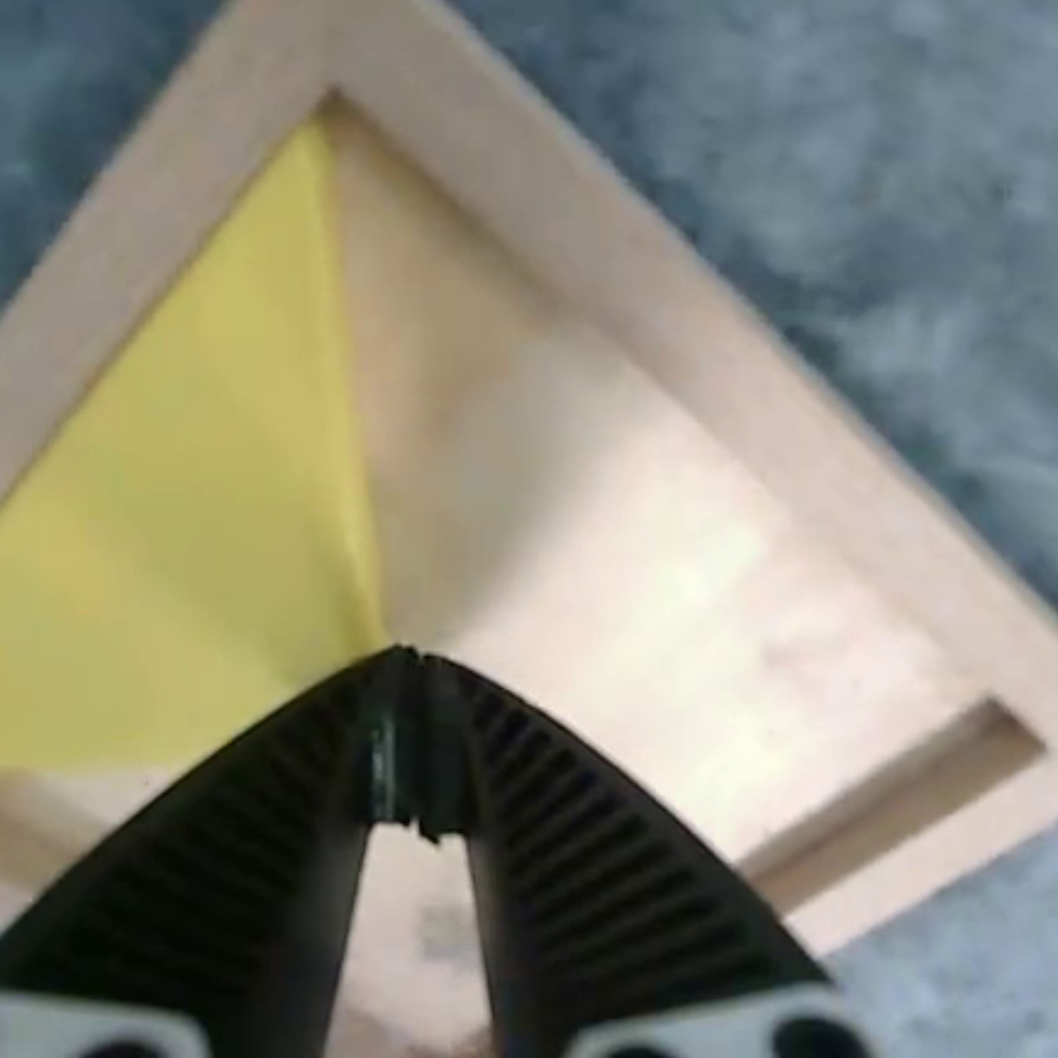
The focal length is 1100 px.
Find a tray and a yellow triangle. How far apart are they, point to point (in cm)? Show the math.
Tray: pixel (656, 303), depth ≈ 9.7 cm
Yellow triangle: pixel (142, 581), depth ≈ 11.3 cm
Difference across the image ≈ 5.7 cm
Depth difference = 11.3 - 9.7 = 1.6 cm
Distance = √(difference across the image² + depth difference²) = √(5.7² + 1.6²) = 5.9 cm
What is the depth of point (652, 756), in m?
0.134
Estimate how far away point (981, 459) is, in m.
0.114
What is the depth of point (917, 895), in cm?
13.5
